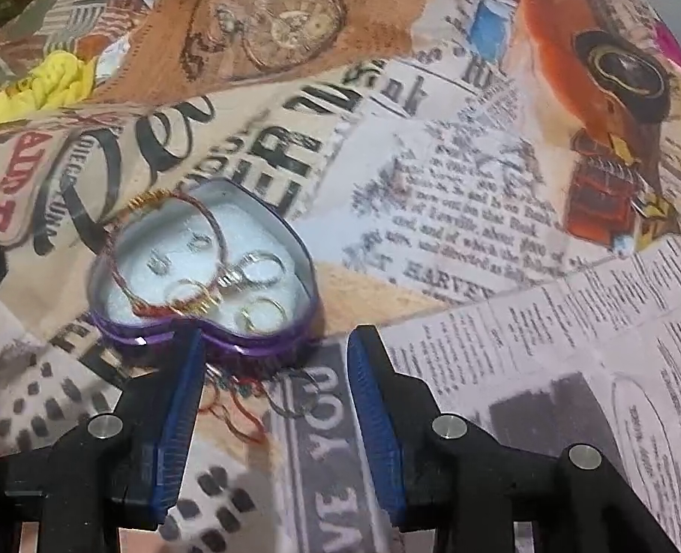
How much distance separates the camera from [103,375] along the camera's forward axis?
185 millimetres

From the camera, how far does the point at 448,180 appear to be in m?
0.269

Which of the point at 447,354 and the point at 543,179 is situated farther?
the point at 543,179

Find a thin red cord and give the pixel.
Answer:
(240, 416)

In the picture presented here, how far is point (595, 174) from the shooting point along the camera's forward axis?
280 millimetres

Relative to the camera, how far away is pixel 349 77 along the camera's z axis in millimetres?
352

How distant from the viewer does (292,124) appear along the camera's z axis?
0.933ft

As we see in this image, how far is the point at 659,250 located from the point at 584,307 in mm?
83

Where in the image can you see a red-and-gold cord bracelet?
(165, 246)

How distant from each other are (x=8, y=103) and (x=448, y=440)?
2.102ft

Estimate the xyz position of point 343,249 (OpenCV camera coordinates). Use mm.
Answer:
(1, -14, 243)

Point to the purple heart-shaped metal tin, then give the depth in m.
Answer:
[203,289], 0.198 m

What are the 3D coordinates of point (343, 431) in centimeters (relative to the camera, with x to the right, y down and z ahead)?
(0.2, 6.4, 18.3)

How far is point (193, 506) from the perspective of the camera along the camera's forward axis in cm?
15.4

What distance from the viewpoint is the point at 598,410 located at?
185 millimetres

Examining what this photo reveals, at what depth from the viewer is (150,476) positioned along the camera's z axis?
70 mm

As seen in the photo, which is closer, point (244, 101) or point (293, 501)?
point (293, 501)

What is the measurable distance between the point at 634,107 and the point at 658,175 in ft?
0.319

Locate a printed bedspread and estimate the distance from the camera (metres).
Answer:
(473, 195), 0.259 metres

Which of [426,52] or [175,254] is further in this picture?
[426,52]

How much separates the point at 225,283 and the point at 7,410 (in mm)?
120
